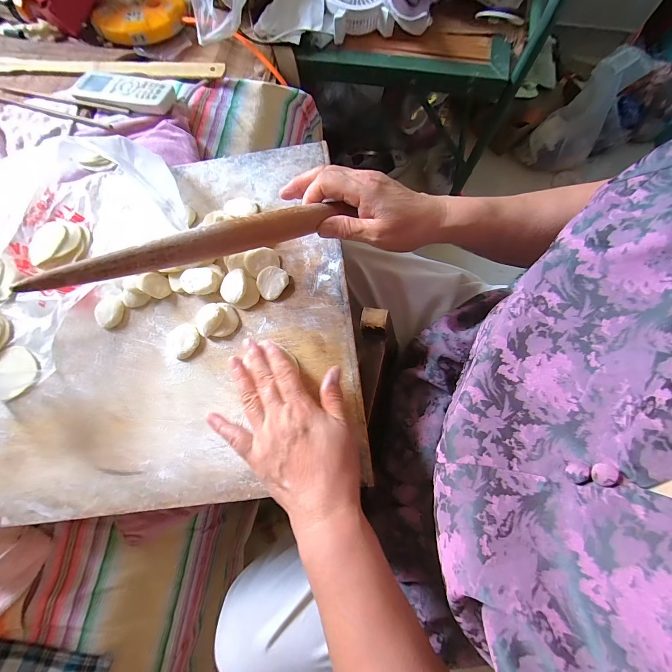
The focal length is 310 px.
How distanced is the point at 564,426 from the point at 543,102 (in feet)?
4.050

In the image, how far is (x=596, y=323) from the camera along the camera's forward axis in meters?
0.192

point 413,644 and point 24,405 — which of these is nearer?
point 413,644

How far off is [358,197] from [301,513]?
269mm

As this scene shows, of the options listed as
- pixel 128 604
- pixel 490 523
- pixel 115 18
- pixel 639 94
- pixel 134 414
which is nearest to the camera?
pixel 490 523

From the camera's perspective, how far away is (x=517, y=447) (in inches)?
7.45

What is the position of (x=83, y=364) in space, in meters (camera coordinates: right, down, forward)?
(-0.271, 0.031, 0.331)

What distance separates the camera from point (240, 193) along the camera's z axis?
36.6 cm

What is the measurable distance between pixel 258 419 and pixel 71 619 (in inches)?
13.34

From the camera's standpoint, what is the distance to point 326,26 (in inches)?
23.06

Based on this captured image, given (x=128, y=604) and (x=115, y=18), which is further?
(x=115, y=18)

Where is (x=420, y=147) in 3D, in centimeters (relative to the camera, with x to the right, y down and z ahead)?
(28.5, -63.5, 103.6)

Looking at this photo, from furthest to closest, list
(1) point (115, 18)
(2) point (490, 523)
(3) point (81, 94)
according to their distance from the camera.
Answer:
(1) point (115, 18)
(3) point (81, 94)
(2) point (490, 523)

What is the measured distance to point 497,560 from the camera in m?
0.168

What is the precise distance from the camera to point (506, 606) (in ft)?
0.514

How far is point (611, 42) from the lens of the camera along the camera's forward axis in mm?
1043

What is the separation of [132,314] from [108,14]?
622 mm

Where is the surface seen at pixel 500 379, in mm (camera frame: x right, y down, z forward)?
(108, 28, 202)

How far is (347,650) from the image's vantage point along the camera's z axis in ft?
0.642

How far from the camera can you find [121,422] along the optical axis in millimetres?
314

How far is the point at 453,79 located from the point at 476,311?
509 millimetres

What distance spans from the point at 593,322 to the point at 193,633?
62.0cm

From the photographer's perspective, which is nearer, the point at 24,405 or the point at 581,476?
the point at 581,476
